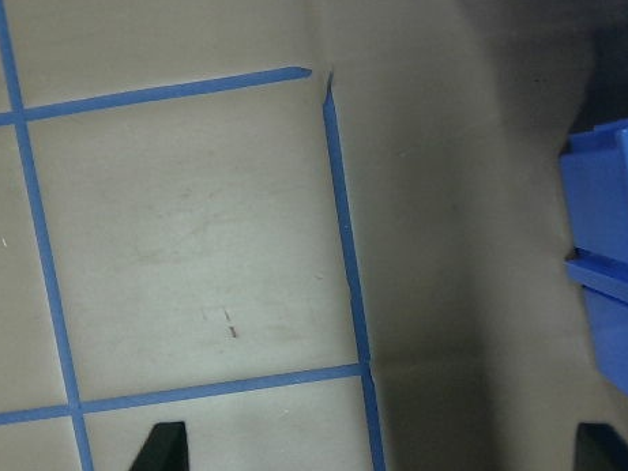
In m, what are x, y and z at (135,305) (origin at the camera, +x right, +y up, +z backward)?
(-0.144, -0.057, -0.510)

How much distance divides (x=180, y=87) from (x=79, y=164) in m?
0.10

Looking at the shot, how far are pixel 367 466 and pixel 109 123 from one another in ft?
1.14

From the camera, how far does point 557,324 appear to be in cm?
50.3

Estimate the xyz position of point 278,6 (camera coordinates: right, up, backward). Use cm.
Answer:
(-2.7, 17.6, -48.4)

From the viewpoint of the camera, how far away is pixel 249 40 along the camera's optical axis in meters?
0.49

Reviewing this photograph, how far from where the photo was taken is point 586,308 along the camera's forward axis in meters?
0.50

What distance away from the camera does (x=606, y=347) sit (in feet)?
1.54

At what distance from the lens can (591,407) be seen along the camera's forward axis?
508 mm

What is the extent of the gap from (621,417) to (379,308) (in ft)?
0.71

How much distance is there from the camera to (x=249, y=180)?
0.50 m

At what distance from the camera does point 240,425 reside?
1.699ft

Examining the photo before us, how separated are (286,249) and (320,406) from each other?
132 mm

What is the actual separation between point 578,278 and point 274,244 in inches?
9.31

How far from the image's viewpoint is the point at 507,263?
49.9cm

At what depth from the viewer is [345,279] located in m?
0.50

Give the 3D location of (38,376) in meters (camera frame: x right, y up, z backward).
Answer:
(-0.225, -0.116, -0.518)

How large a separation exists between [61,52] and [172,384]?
0.28 meters
